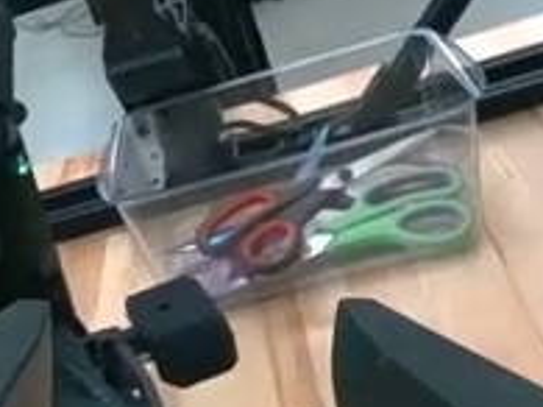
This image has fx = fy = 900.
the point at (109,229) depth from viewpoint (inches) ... 29.9
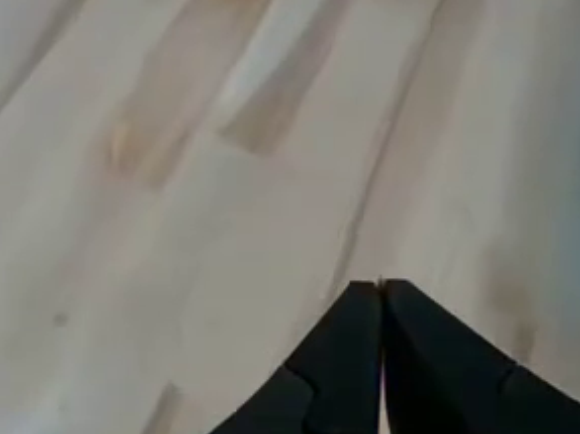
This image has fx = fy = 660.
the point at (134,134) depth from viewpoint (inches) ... 13.7
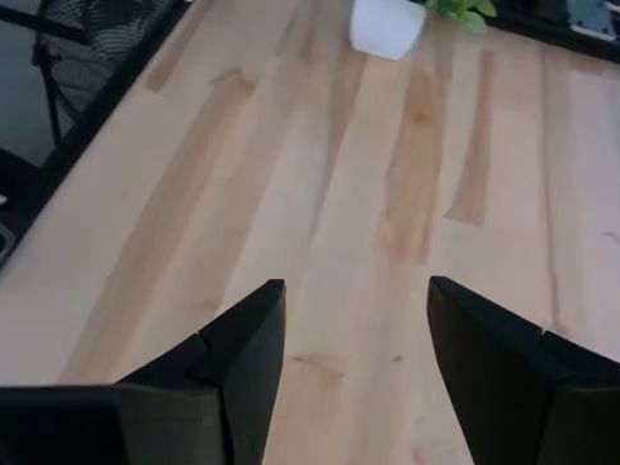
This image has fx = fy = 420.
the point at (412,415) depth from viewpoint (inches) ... 10.2
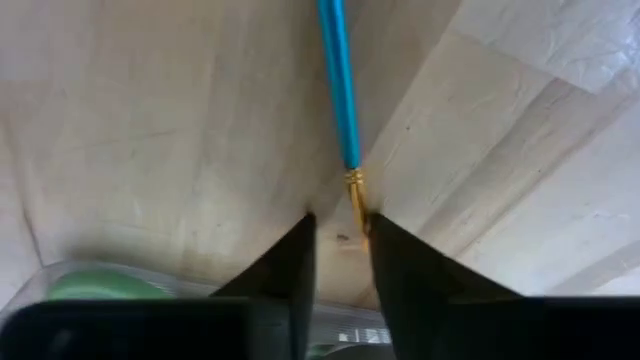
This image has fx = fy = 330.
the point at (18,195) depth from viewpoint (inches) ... 4.0
